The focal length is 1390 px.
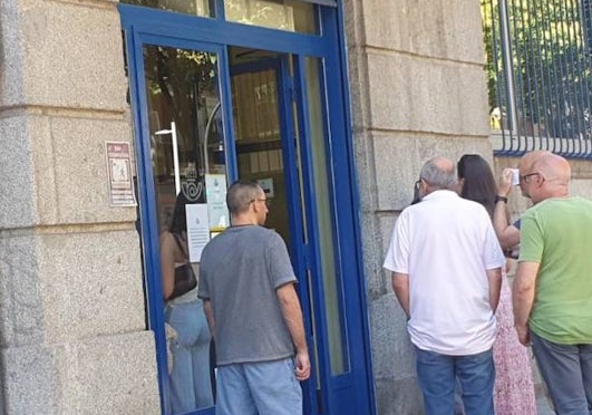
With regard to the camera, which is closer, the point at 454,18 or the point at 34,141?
the point at 34,141

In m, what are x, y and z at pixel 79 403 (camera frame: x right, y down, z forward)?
(-0.90, 0.82, 5.77)

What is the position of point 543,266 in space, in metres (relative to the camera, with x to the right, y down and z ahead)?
(1.15, 0.27, 6.54)

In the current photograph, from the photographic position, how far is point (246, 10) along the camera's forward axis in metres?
7.85

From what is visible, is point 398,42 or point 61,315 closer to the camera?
point 61,315

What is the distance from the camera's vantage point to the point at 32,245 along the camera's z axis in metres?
5.68

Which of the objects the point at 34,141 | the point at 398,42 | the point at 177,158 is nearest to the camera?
the point at 34,141

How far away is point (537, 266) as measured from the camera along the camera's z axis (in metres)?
6.48

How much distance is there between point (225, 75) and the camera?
7.61 meters

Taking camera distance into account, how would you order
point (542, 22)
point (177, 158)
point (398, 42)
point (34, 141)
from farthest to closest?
point (542, 22) → point (398, 42) → point (177, 158) → point (34, 141)

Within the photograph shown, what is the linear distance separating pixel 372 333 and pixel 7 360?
10.7ft

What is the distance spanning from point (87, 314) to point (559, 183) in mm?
2322

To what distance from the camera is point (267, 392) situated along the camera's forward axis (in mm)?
6395

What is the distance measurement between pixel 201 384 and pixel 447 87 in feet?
10.2

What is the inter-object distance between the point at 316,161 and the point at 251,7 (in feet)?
3.55

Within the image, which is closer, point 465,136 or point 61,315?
point 61,315

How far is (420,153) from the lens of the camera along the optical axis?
897 cm

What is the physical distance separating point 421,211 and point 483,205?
1024 millimetres

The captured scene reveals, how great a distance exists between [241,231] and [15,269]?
1.17m

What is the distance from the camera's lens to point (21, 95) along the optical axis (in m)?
5.70

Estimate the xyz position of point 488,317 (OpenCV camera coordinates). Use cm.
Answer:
(91, 52, 664)

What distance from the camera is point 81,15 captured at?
6.08 m

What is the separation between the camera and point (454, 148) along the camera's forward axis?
30.9 ft
